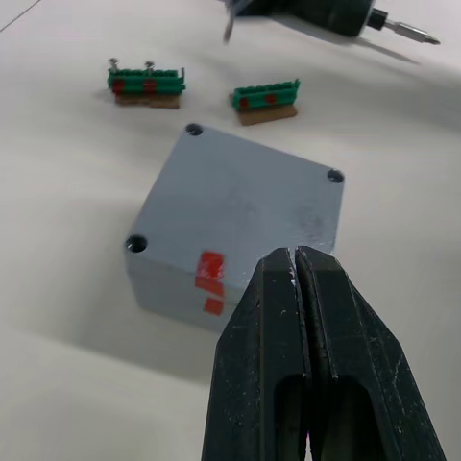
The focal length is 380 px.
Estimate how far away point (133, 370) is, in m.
0.157
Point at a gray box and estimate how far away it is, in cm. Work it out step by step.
Location: (231, 199)
Edges: (202, 326), (262, 146)
Span in pixels = √((262 − 202)² + (326 − 146)²) = 190 px
Actual span ≈ 8.5 cm
Depth = focal length × actual span ÷ span in pixels = 380 × 8.5 ÷ 190 = 17.0 cm
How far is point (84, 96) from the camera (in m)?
0.237
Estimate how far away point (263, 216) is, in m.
0.153
